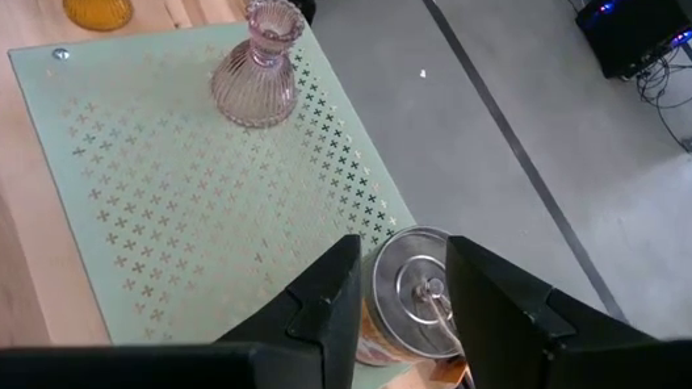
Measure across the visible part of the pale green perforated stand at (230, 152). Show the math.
Real span ≈ 22.4 cm
Opposite edges: (65, 212), (352, 109)
Span in pixels = sqrt((352 - 65)^2 + (212 - 109)^2) = 305 px
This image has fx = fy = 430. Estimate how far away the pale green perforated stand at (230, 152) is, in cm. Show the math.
Depth = focal length * real span / span in pixels = 430 * 22.4 / 305 = 31.6 cm
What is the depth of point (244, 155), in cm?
32.6
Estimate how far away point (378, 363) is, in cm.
27.5
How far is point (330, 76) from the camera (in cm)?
38.6
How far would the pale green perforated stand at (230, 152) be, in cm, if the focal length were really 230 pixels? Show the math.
Depth = focal length * real span / span in pixels = 230 * 22.4 / 305 = 16.9 cm
